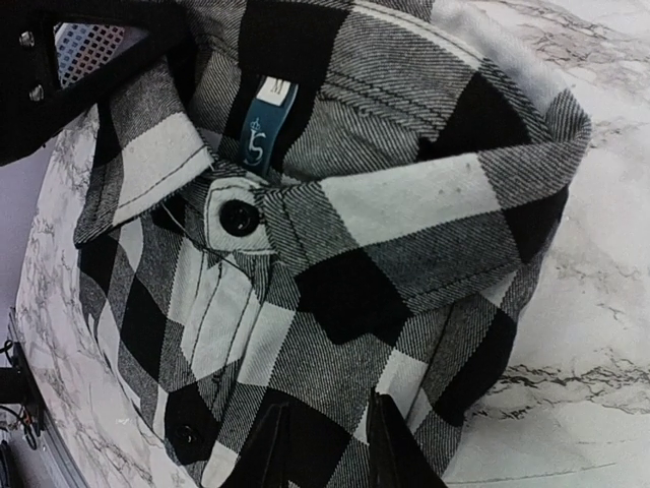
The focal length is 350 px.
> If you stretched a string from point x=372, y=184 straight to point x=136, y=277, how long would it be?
0.129 meters
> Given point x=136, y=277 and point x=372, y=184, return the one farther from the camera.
point x=136, y=277
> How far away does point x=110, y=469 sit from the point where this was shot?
0.245 meters
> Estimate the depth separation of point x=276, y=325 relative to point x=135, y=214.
0.021 meters
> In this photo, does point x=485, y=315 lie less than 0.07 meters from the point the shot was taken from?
no
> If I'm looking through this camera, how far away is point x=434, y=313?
0.107 meters
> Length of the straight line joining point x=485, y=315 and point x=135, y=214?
0.119 meters
